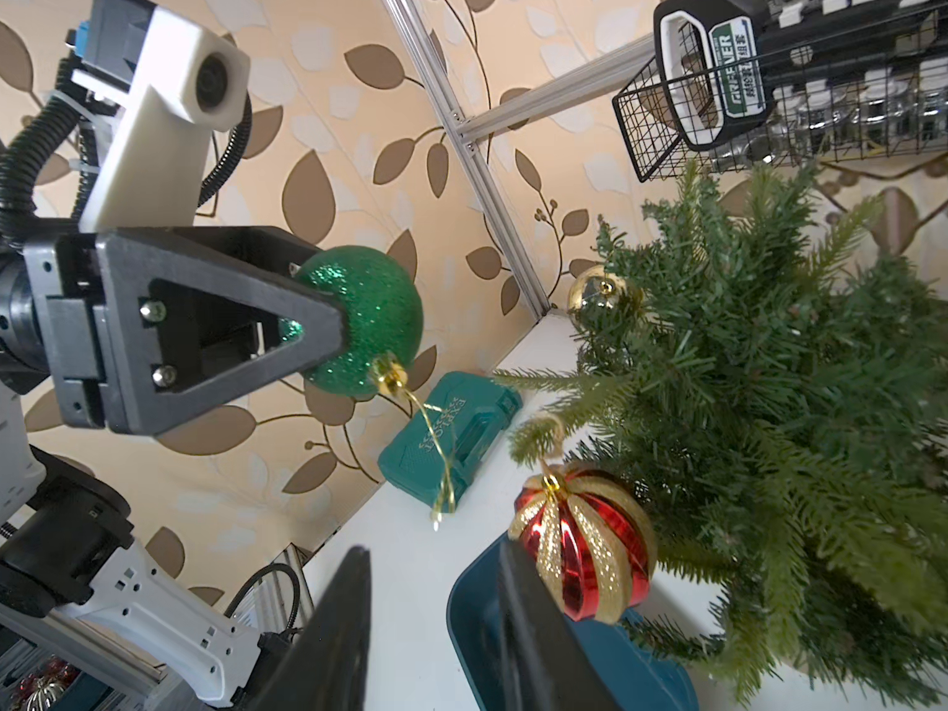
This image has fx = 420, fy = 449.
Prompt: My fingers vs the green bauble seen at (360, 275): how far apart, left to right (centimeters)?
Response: 2.4 centimeters to the left

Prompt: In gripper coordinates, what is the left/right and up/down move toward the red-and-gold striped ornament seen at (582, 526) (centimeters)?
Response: 7.9 centimeters to the right; 8.5 centimeters down

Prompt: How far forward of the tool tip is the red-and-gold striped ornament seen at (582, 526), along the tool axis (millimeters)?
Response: 83 millimeters

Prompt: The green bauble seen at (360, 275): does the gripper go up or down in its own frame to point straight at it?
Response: up

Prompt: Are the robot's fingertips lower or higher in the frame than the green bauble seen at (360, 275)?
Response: lower

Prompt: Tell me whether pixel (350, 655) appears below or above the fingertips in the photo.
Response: below

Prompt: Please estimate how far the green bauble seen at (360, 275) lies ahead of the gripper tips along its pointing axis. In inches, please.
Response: 3.3 inches

